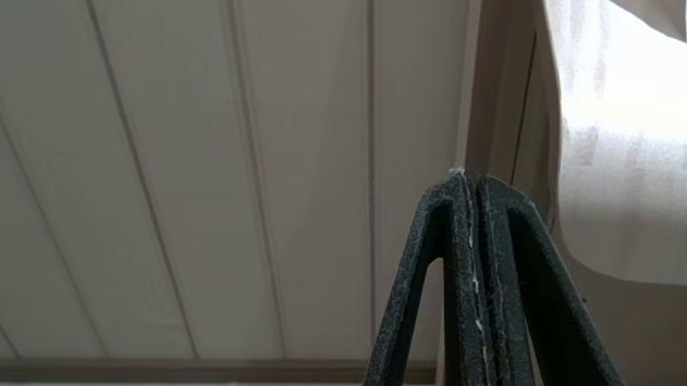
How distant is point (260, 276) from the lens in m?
0.972

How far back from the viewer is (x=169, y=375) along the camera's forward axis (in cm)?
115.3

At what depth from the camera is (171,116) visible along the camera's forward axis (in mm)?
763

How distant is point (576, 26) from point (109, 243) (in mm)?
757

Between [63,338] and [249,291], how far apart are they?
0.319 metres

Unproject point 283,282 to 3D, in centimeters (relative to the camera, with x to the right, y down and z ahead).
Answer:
(-7.7, 12.3, 97.7)

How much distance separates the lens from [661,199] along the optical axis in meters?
0.249

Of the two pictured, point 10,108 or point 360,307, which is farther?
point 360,307

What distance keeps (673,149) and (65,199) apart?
0.764 m

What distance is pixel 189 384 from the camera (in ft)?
3.815

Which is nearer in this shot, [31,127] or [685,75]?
[685,75]

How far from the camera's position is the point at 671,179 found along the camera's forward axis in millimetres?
244

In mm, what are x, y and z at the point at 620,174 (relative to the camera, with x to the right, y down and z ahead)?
(100, -7, 246)

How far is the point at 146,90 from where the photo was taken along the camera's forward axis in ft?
2.428

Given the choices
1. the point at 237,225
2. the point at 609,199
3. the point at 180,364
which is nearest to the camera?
the point at 609,199

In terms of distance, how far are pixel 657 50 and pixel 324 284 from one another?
74.7cm

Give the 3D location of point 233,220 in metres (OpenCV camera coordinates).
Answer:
(-0.130, 0.034, 0.886)

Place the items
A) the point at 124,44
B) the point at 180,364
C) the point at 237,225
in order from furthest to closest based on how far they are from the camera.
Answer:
1. the point at 180,364
2. the point at 237,225
3. the point at 124,44

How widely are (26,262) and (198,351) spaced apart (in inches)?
11.66

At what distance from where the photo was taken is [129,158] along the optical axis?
81.2cm

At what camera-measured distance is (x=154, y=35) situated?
68.9 cm

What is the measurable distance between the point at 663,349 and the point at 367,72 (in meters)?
0.587
